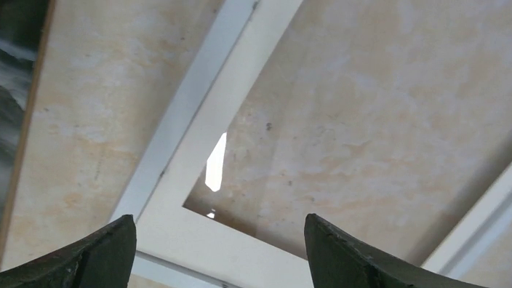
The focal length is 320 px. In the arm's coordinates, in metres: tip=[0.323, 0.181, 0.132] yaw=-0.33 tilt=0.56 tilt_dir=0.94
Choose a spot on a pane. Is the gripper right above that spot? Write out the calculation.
Pane: at (383, 124)
Where the gripper would land: (197, 158)
Gap right in the image ≈ 0.162 m
Gap up in the image ≈ 0.023 m
Image right, in the arm's axes = (cos(yaw), sin(yaw)) = (cos(-0.33), sin(-0.33)) = (0.946, -0.324)
Image up, in the arm's axes = (-sin(yaw), cos(yaw)) = (0.324, 0.946)
Move = gap right × image right + gap up × image up = 0.162 × (0.946, -0.324) + 0.023 × (0.324, 0.946) = (0.161, -0.031) m
Goal = tip + move = (0.323, 0.181) + (0.161, -0.031) = (0.484, 0.150) m
Length of the move = √(0.161² + (-0.031)²) = 0.164 m
Lined up (within 0.02 m)? 0.164 ≥ 0.02, so no
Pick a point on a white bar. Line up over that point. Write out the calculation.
White bar: at (499, 206)
Where the gripper would land: (197, 158)
Gap right in the image ≈ 0.295 m
Gap up in the image ≈ -0.060 m
Image right, in the arm's axes = (cos(yaw), sin(yaw)) = (cos(-0.33), sin(-0.33)) = (0.946, -0.324)
Image up, in the arm's axes = (-sin(yaw), cos(yaw)) = (0.324, 0.946)
Move = gap right × image right + gap up × image up = 0.295 × (0.946, -0.324) + (-0.060) × (0.324, 0.946) = (0.260, -0.152) m
Goal = tip + move = (0.323, 0.181) + (0.260, -0.152) = (0.583, 0.029) m
Length of the move = √(0.260² + (-0.152)²) = 0.301 m
Lined up before the move (within 0.02 m)? 0.301 ≥ 0.02, so no
